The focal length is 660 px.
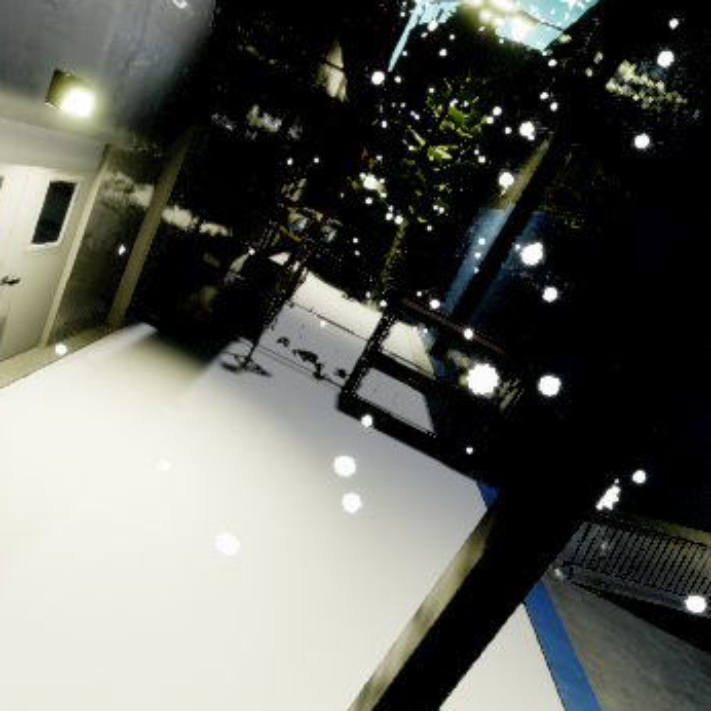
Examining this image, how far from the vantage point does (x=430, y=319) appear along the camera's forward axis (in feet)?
36.8

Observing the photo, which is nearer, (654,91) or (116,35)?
(116,35)

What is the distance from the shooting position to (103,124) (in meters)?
6.77

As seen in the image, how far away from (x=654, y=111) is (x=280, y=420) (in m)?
10.7

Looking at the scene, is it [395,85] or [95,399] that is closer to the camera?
[95,399]

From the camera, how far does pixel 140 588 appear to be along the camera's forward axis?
4671 millimetres

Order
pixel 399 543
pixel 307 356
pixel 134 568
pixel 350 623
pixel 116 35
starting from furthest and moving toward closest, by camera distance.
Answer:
pixel 307 356 → pixel 399 543 → pixel 116 35 → pixel 350 623 → pixel 134 568

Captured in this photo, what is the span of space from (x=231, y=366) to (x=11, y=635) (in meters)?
7.31

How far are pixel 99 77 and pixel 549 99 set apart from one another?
2477 centimetres

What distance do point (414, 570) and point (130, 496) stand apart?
3.34 m

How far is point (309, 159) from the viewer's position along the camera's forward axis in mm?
24659

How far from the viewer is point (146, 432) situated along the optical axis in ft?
23.3

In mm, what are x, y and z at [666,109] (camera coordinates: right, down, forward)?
(5933, -4599, 14592)

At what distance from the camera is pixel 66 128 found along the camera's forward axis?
6.03m

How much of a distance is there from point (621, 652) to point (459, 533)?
239cm

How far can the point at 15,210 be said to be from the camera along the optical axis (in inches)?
231

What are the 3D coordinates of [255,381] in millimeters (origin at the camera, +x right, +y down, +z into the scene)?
(-1678, 476, 10775)

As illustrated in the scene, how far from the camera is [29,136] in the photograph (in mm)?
5608

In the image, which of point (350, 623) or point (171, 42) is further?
point (171, 42)

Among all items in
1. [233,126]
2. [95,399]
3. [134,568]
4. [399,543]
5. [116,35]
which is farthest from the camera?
[233,126]

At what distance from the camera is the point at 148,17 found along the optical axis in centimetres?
680

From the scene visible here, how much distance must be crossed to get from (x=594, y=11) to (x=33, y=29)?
19.8 m

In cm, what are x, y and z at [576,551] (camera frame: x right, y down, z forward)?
(310, 285, 949)
